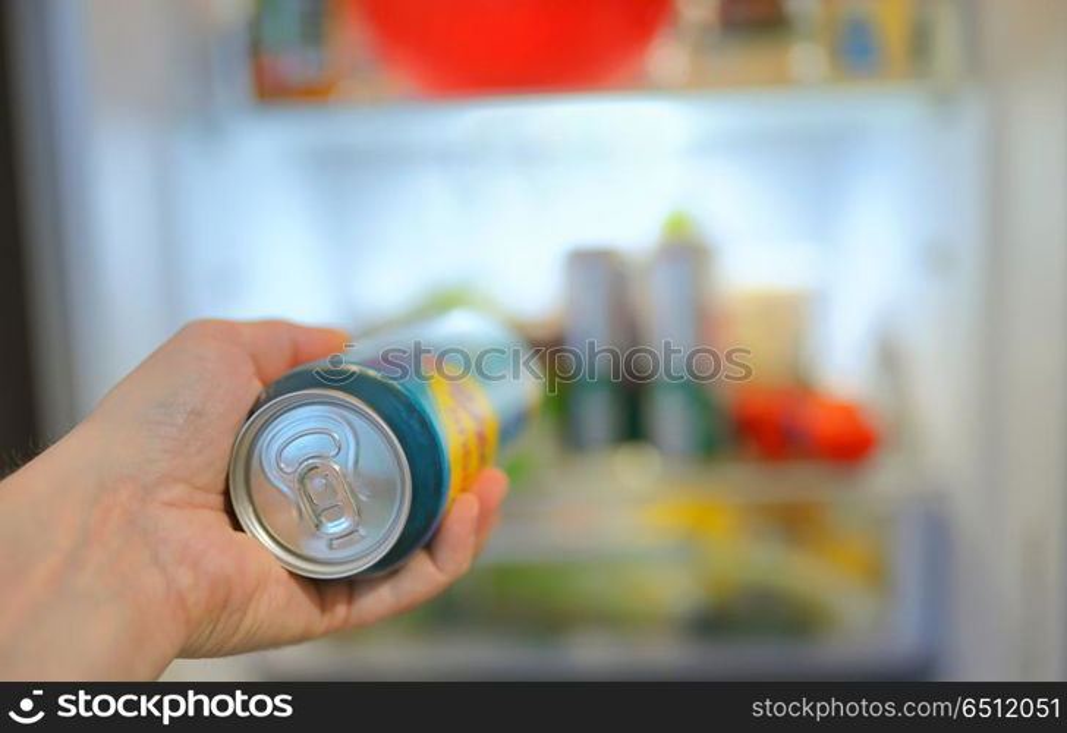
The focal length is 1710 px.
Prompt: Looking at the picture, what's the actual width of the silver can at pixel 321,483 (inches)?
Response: 2.1 in

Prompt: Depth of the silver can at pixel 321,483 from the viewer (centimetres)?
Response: 48.2 cm

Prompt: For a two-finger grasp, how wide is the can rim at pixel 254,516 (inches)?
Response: 2.2 in

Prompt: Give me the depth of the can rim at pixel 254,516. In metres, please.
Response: 0.494 m

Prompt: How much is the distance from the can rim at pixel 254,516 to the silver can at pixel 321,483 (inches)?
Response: 1.0 in

